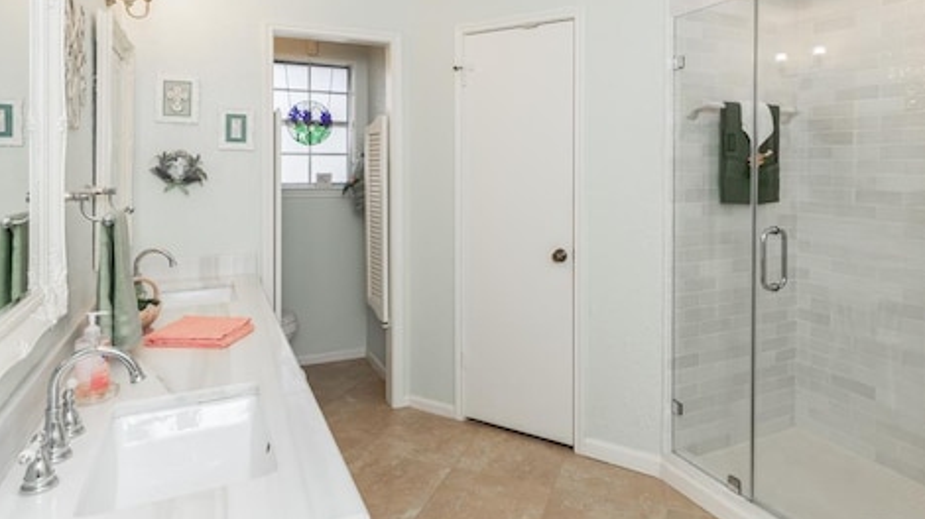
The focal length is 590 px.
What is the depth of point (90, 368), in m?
1.32
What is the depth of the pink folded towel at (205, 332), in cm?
180.9
